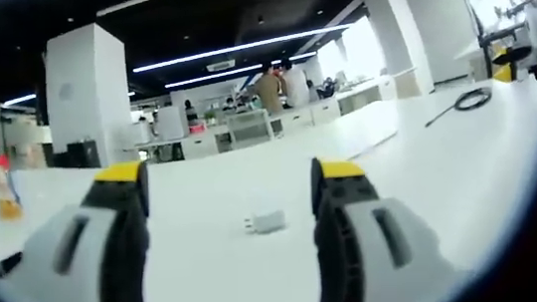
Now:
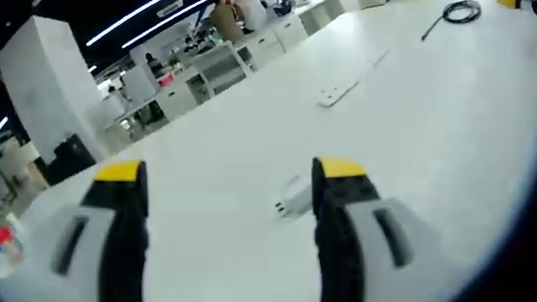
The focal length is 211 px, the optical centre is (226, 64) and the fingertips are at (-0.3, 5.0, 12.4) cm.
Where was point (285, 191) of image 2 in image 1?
[257, 211]
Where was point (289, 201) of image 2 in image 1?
[258, 220]
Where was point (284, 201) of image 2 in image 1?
[253, 219]
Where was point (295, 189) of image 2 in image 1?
[266, 211]
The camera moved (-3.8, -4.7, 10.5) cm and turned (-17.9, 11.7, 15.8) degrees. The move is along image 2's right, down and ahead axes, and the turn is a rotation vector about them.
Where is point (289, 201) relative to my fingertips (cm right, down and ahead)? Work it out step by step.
Match in image 1: (258, 220)
Lens distortion: significant, but it mostly cancels in the depth
Without the rotation = (258, 220) rotated by (17.9, -11.7, -15.8) degrees = (240, 127)
Shift in y = 127 - 201 = -74 px
Pixels from centre = 127 - 64 = 63 px
Depth = (focal length * move down - pixels from centre * move ahead) / shift = (211 * (-4.7) - 63 * 10.5) / (-74) = (-991.7 - 661.5) / (-74) = -1653.2 / (-74) = 22.3 cm
Right of the camera ~ 8.3 cm
Down from the camera ~ 17.8 cm
From the fingertips = (right, down, depth) - fingertips = (8.3, 17.8, 22.3) - (-0.3, 5.0, 12.4) = (8.6, 12.8, 9.9) cm
Between the fingers? no
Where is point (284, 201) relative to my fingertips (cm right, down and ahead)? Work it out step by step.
Match in image 1: (253, 219)
Lens distortion: significant, but it mostly cancels in the depth
Without the rotation = (253, 219) rotated by (17.9, -11.7, -15.8) degrees = (235, 128)
Shift in y = 128 - 201 = -73 px
Pixels from centre = 128 - 64 = 64 px
Depth = (focal length * move down - pixels from centre * move ahead) / shift = (211 * (-4.7) - 64 * 10.5) / (-73) = (-991.7 - 672) / (-73) = -1663.7 / (-73) = 22.8 cm
Right of the camera ~ 7.7 cm
Down from the camera ~ 18.1 cm
From the fingertips = (right, down, depth) - fingertips = (7.7, 18.1, 22.8) - (-0.3, 5.0, 12.4) = (8.0, 13.1, 10.4) cm
Between the fingers? no
